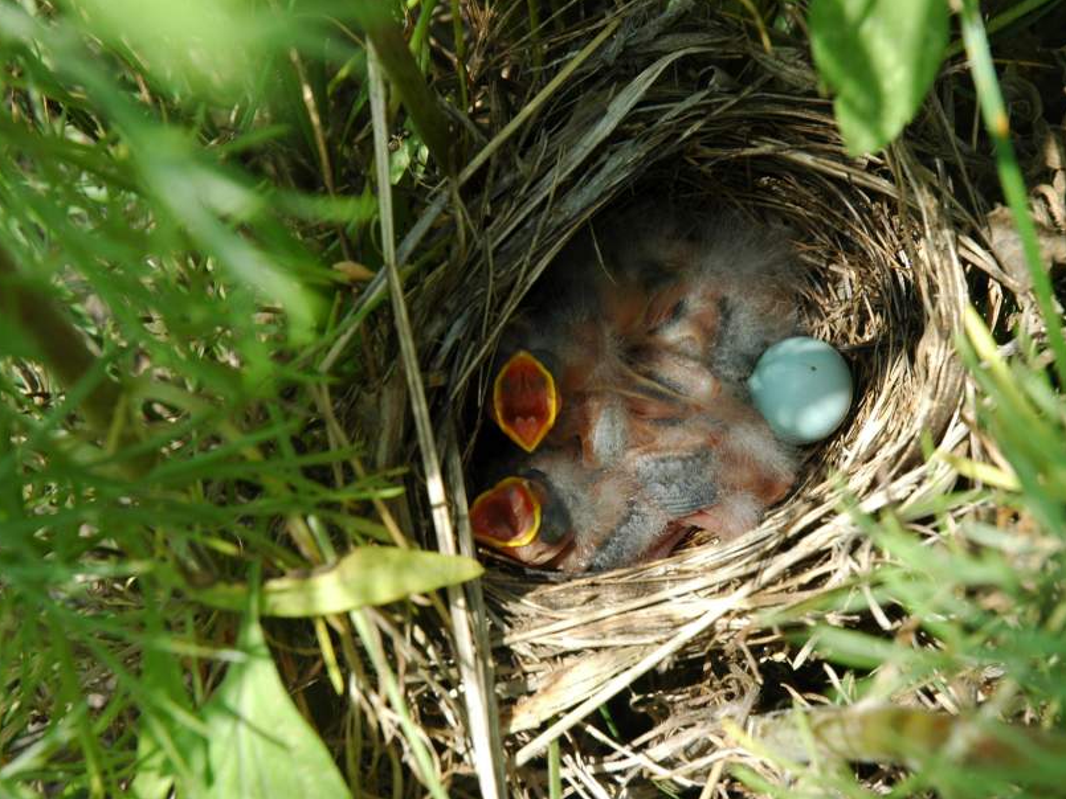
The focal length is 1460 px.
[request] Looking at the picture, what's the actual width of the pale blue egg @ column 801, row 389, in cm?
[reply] 1.7
